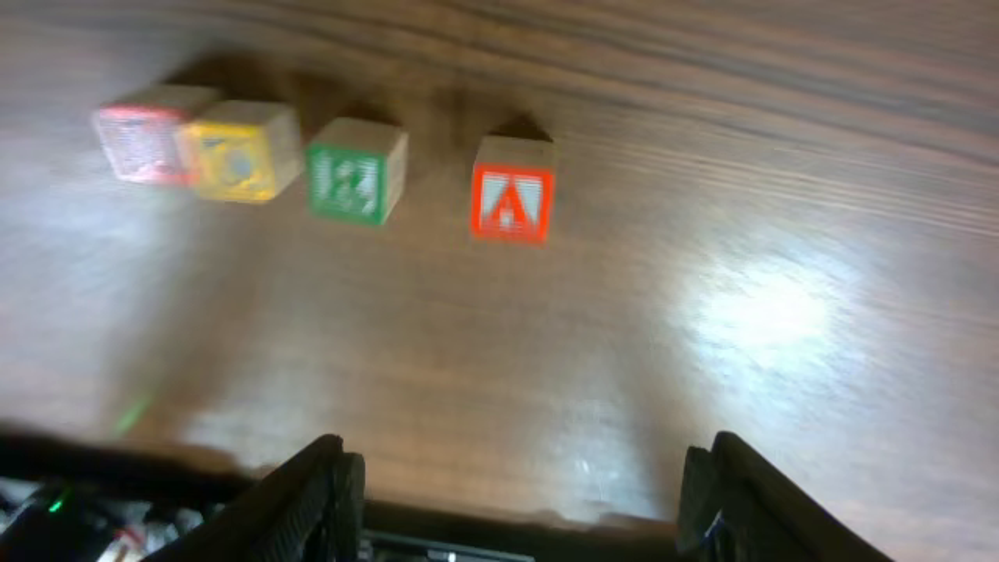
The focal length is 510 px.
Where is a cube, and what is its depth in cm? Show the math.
Location: (244, 139)
Opposite edges: (240, 102), (250, 202)
Size in the image = √((250 − 240)² + (202 − 102)²) = 100 px
Real size ≈ 3.9 cm
Distance from the camera = focal length × real size / size in the image = 510 × 3.9 / 100 = 19.9 cm
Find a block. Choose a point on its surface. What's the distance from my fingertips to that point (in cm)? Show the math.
Where the fingertips would meet: at (494, 465), depth ≈ 9.5 cm
Block: at (359, 149), depth ≈ 18.4 cm
Ahead = object depth − fingertip depth = 18.4 − 9.5 = 8.9 cm
Right of the fingertips ≈ -4.9 cm
Down from the fingertips ≈ -8.2 cm
Distance = √(ahead² + right² + down²) = √(8.9² + (-4.9)² + (-8.2)²) = 13.1 cm
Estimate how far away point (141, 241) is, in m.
0.253
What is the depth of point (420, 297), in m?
0.256
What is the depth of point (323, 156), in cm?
18.1
